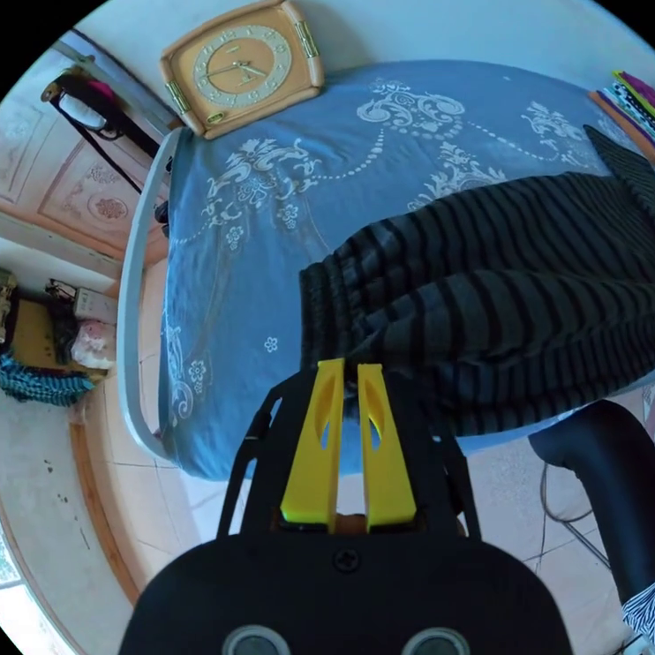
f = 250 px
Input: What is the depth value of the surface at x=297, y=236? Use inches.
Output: Estimated at 18 inches.
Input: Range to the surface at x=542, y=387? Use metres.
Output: It's roughly 0.26 metres from the lens.
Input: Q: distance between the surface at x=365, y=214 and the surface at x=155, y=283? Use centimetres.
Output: Around 166 centimetres, point to point.
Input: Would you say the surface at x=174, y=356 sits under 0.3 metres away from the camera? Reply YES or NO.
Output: NO
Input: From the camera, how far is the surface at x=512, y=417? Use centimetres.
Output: 25 centimetres.
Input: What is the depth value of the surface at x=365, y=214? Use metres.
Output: Its depth is about 0.43 metres.
